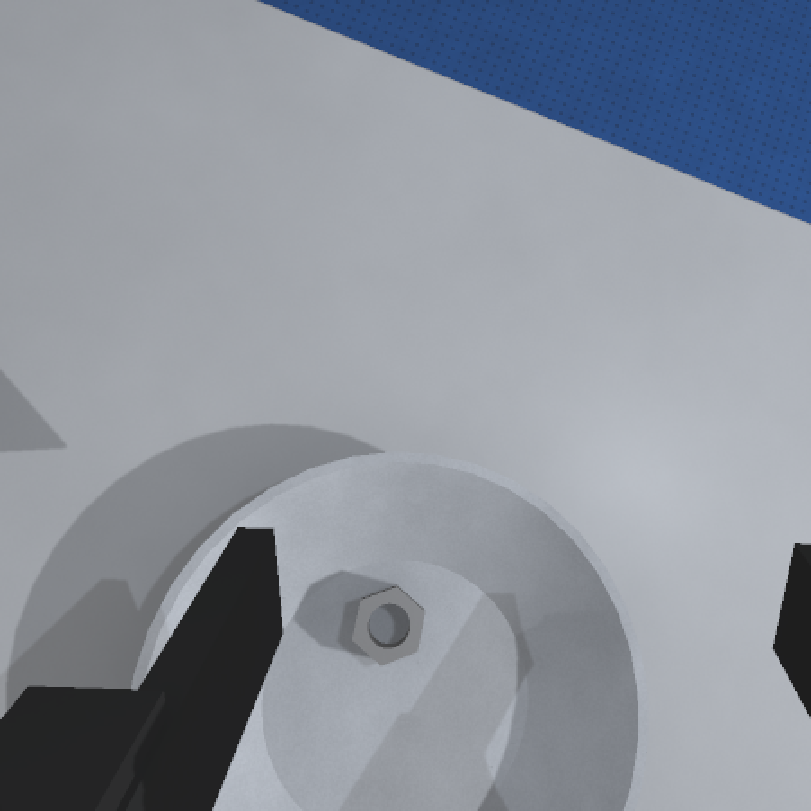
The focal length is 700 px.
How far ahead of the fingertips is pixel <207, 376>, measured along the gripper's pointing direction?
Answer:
Around 105 millimetres
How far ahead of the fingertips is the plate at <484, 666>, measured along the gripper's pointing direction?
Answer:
Around 62 millimetres
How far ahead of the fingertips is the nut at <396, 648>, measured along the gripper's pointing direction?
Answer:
Around 54 millimetres
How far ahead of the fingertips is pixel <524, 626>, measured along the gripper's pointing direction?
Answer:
Around 68 millimetres
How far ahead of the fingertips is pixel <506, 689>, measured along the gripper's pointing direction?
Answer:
Around 59 millimetres
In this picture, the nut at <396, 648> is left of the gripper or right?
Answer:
Left
